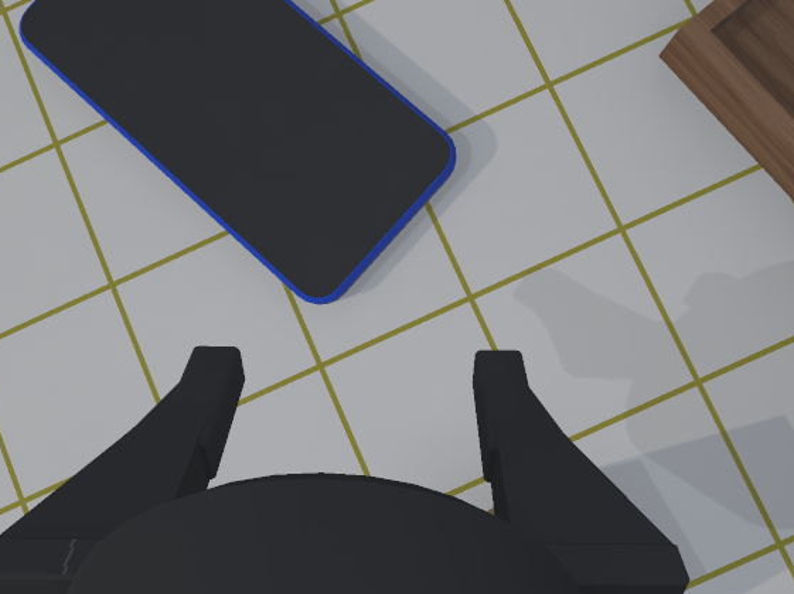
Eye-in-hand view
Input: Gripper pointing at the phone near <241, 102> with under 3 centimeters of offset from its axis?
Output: No.
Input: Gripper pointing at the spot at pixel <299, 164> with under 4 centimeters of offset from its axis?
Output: Yes.
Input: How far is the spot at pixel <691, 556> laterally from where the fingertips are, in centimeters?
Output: Estimate: 10.1 centimeters to the right.
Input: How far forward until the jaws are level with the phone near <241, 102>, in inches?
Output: The phone near <241, 102>: 4.6 inches.
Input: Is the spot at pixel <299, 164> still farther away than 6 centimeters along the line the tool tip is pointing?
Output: Yes.
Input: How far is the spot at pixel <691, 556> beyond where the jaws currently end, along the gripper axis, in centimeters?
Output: About 1.9 centimeters along the axis.
